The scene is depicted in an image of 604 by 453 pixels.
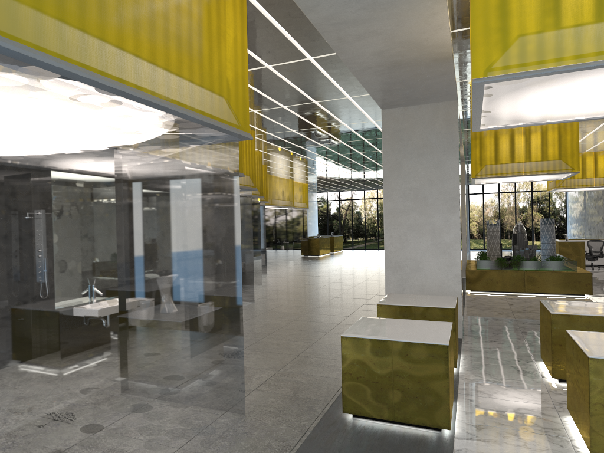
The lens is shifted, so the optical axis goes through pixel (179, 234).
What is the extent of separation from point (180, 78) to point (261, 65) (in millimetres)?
5404

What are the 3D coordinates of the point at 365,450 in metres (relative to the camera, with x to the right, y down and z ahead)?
(2.17, 2.52, 5.88)

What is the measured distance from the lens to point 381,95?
422 inches

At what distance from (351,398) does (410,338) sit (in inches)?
43.9

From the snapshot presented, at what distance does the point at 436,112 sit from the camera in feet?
37.7

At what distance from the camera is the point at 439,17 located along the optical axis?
6.69 metres

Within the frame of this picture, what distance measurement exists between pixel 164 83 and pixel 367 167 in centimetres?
2680

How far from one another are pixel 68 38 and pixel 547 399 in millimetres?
8168

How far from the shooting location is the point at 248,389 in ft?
26.8

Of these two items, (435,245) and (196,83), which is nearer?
(196,83)

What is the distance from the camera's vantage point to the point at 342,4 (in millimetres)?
6226

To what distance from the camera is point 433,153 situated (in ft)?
37.9

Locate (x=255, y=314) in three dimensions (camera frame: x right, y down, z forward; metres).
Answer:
(2.25, 2.39, 14.97)

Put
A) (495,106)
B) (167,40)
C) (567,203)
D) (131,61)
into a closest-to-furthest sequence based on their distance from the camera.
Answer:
(131,61) → (167,40) → (495,106) → (567,203)

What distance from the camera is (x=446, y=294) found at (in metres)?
11.5

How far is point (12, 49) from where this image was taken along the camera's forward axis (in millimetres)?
3350

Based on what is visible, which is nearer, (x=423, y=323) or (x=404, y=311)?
(x=423, y=323)

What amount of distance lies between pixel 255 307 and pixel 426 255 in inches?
233

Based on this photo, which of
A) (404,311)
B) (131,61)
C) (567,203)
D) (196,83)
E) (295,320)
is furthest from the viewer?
(567,203)

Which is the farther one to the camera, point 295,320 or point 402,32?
point 295,320

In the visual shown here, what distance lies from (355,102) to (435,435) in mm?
9867

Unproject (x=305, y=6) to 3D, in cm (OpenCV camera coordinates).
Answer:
(157, -283, 625)

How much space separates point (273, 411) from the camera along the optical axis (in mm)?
7164
